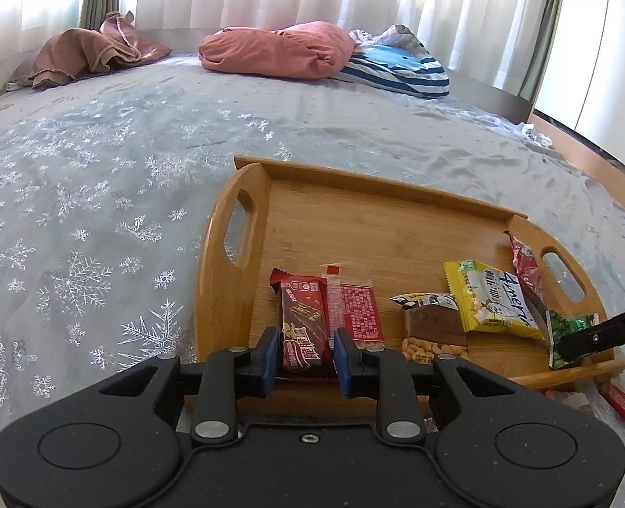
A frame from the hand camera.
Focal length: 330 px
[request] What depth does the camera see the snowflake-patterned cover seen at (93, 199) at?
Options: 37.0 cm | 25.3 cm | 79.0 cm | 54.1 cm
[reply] 25.3 cm
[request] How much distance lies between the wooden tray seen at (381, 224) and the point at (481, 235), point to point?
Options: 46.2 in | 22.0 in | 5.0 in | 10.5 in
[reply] 5.0 in
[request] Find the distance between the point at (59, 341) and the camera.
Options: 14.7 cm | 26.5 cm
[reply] 14.7 cm
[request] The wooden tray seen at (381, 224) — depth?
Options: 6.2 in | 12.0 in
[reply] 12.0 in
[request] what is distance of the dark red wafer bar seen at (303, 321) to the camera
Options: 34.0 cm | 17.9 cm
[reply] 17.9 cm
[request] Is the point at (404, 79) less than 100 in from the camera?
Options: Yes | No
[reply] Yes
